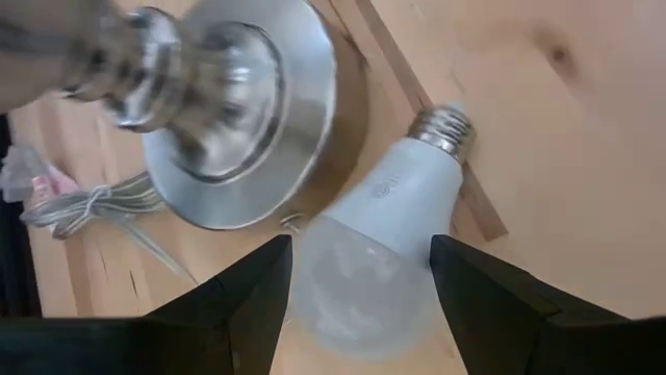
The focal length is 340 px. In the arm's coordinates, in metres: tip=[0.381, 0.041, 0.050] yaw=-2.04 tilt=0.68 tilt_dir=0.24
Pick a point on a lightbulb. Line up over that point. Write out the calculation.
Lightbulb: pixel (380, 234)
Where the gripper would land: (373, 249)
Offset right in the image ≈ 0.003 m
Offset up in the image ≈ 0.006 m
Image right, in the arm's axes = (cos(yaw), sin(yaw)) = (cos(-2.04), sin(-2.04)) = (-0.452, -0.892)
Image up, in the arm's axes = (-sin(yaw), cos(yaw)) = (0.892, -0.452)
Move = offset right × image right + offset up × image up = 0.003 × (-0.452, -0.892) + 0.006 × (0.892, -0.452) = (0.004, -0.005) m
New position = tip + move = (0.381, 0.041) + (0.004, -0.005) = (0.385, 0.036) m
Distance to move = √(0.004² + (-0.005)²) = 0.006 m
Already lined up (within 0.02 m)? 0.006 < 0.02, so yes
